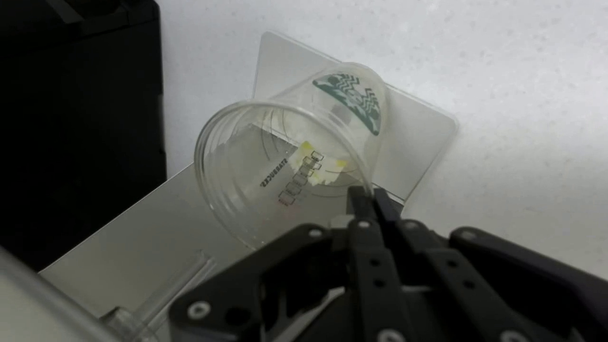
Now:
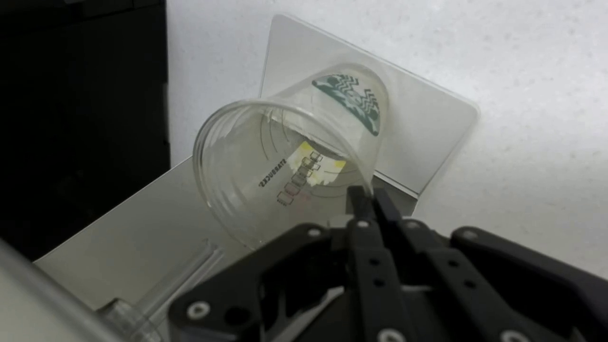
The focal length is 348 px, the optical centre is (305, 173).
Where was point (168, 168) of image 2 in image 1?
[165, 176]
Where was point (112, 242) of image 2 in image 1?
[111, 252]
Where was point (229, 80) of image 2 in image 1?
[222, 92]
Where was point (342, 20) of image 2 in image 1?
[328, 37]
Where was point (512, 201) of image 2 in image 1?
[492, 206]
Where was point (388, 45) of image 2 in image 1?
[372, 60]
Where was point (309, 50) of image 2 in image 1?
[297, 65]
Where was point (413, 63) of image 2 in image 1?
[395, 77]
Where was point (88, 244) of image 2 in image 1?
[89, 255]
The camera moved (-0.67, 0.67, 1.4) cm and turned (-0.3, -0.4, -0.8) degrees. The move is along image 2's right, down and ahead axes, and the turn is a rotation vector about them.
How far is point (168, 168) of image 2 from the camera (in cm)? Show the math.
In image 1: (165, 176)
Lens distortion: small
Corrected for the turn = (165, 176) rotated by (0.3, 0.4, 0.8) degrees = (168, 172)
Disparity in y = 172 - 168 = 4 px, too small to triangulate
Depth ≈ 51.5 cm
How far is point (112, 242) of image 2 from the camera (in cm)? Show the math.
In image 1: (111, 252)
Lens distortion: small
Corrected for the turn = (111, 252) rotated by (0.3, 0.4, 0.8) degrees = (113, 247)
Disparity in y = 247 - 242 = 5 px, too small to triangulate
Depth ≈ 21.4 cm
